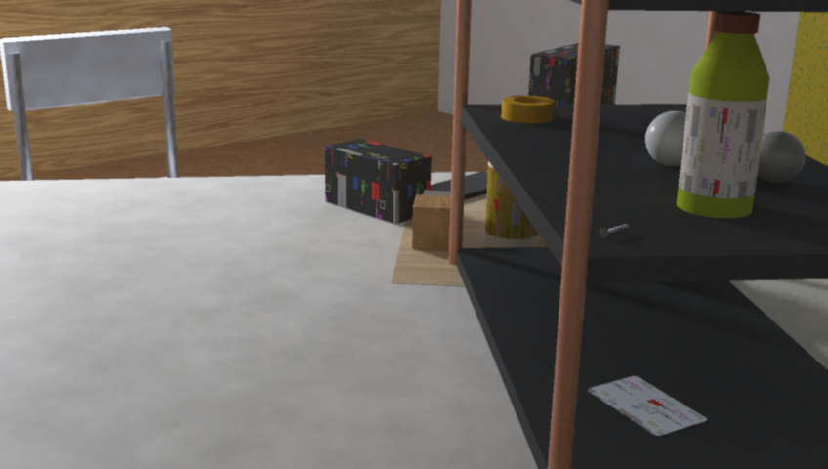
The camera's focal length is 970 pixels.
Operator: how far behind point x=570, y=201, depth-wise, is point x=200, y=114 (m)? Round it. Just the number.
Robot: 4.15
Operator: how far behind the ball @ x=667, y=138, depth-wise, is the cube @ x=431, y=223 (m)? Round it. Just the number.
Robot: 0.36
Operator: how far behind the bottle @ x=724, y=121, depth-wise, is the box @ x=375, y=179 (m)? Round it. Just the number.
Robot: 0.61
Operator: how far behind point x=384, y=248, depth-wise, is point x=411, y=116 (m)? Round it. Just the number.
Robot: 4.41
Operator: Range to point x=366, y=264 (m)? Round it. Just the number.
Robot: 1.15
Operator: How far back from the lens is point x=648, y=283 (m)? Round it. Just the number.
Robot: 1.05
